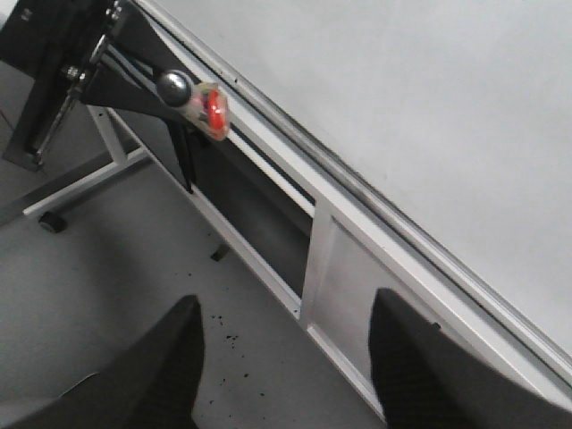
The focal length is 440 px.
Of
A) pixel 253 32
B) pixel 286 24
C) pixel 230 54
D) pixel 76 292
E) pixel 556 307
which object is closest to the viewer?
pixel 556 307

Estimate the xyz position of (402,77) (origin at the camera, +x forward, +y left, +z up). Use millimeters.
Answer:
(245, -63, 71)

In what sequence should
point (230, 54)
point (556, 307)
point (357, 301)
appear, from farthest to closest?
1. point (357, 301)
2. point (230, 54)
3. point (556, 307)

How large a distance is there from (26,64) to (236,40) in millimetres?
179

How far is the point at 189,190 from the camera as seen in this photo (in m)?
0.79

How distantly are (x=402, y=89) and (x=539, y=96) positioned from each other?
0.248 ft

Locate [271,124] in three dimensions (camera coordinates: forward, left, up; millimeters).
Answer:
(398, 17, 73)

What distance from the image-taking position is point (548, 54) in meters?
0.18

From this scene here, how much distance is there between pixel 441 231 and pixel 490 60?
0.408 ft

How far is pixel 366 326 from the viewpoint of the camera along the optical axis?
20.03 inches

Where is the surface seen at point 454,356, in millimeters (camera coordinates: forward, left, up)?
(80, -30, -27)

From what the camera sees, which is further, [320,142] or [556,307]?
[320,142]

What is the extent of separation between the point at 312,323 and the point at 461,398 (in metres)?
0.62

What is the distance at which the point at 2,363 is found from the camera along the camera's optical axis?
3.525 feet

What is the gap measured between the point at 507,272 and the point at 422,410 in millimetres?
214

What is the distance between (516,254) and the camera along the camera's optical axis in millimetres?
251

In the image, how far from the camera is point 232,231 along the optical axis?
740 mm

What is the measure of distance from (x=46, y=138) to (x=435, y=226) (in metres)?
0.24

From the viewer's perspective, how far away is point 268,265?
27.71 inches

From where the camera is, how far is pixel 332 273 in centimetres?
49.6

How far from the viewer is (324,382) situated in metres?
1.04

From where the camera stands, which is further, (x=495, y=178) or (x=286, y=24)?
(x=286, y=24)

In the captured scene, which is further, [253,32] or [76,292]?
[76,292]
